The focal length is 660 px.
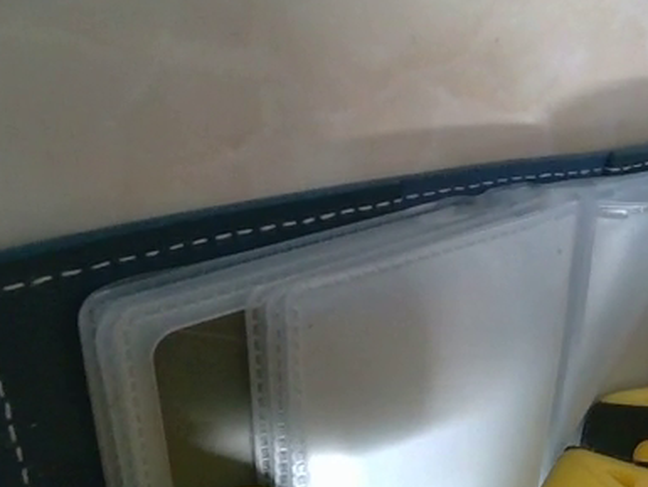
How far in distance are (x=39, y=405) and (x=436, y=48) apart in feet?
0.23

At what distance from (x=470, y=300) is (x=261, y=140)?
0.04 meters

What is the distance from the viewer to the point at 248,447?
0.09 meters

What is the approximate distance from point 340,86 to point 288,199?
0.65 inches

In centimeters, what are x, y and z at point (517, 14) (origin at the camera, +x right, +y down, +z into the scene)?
(3.0, -3.5, 10.0)

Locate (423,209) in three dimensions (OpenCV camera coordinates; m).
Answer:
(0.015, -0.005, 0.101)

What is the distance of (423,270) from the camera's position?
0.10 metres

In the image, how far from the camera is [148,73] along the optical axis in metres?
0.08

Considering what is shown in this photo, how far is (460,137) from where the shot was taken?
0.10 m

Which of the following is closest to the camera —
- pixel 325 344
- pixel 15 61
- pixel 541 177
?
pixel 15 61

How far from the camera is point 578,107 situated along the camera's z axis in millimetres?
115

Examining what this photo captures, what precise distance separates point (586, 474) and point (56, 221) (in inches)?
3.75

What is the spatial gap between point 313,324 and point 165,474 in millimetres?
27

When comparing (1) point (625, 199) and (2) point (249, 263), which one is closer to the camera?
(2) point (249, 263)

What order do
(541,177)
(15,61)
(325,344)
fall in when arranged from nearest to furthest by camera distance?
(15,61)
(325,344)
(541,177)

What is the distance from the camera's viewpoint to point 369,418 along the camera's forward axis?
9.9 cm

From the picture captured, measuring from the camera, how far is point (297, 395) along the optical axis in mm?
91

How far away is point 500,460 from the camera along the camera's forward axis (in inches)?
4.90

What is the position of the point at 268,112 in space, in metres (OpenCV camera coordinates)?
(-0.007, -0.016, 0.085)

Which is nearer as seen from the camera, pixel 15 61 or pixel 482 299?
pixel 15 61

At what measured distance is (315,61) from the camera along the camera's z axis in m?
0.09

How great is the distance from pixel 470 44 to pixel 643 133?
0.172 feet

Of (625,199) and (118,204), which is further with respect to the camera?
(625,199)
